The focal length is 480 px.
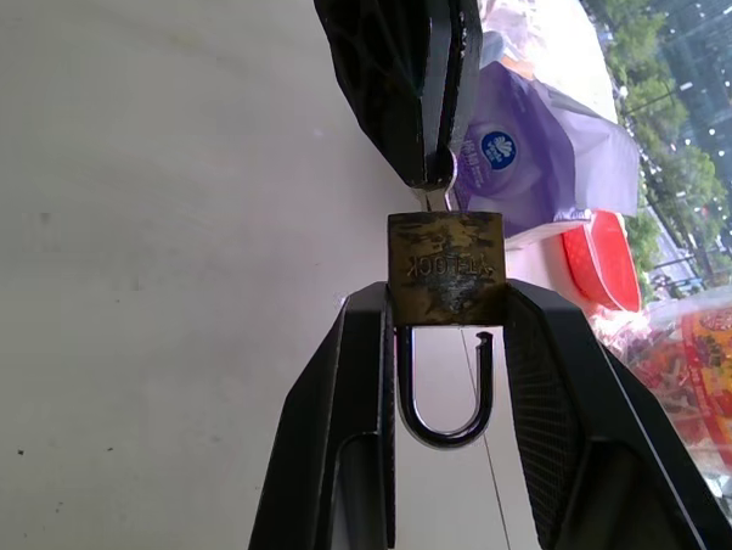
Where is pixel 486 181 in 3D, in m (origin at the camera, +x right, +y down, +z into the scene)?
(0.078, -0.060, 0.307)

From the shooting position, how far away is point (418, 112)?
0.345 feet

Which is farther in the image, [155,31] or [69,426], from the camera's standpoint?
[155,31]

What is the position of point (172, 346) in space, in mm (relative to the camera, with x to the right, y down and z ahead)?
(-70, 26, 172)

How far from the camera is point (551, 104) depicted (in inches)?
10.68

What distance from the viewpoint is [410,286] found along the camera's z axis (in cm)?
10.0

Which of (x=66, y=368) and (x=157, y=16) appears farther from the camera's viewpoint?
(x=157, y=16)

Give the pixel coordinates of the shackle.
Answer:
[444, 394]

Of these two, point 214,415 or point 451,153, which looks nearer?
point 451,153

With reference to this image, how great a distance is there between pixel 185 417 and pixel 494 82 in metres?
0.263

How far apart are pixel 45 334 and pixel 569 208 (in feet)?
0.829

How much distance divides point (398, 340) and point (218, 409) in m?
0.103

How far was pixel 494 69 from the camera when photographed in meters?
0.302

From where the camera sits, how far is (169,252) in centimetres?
18.5

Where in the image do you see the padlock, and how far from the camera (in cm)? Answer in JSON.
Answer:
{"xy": [445, 280], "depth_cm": 10.0}

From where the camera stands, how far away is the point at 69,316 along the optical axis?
0.496 feet

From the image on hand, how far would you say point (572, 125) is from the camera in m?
0.266

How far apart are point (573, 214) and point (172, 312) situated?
219 millimetres

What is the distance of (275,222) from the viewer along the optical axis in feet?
0.761
